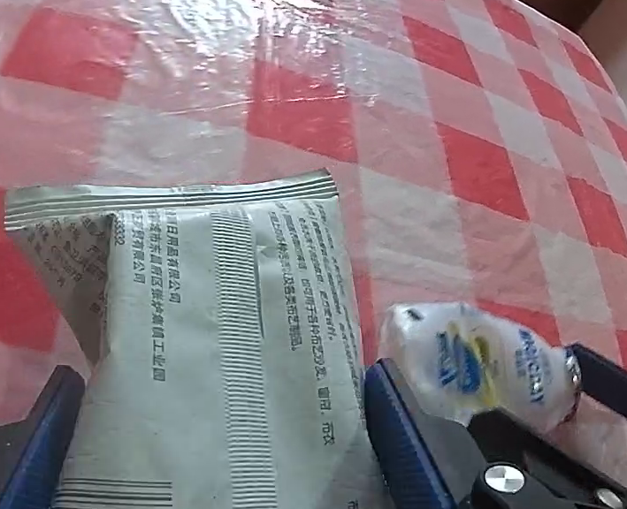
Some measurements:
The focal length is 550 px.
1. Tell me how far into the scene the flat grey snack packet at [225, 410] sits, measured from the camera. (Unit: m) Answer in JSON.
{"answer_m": 0.099}
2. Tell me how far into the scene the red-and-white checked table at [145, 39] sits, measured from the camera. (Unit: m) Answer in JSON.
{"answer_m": 0.236}
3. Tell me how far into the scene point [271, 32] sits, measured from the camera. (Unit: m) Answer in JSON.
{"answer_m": 0.281}
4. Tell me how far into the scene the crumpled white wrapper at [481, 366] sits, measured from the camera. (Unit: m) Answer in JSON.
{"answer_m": 0.179}
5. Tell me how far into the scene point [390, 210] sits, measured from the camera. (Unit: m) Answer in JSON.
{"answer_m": 0.243}
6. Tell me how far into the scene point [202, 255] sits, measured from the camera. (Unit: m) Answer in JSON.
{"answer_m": 0.115}
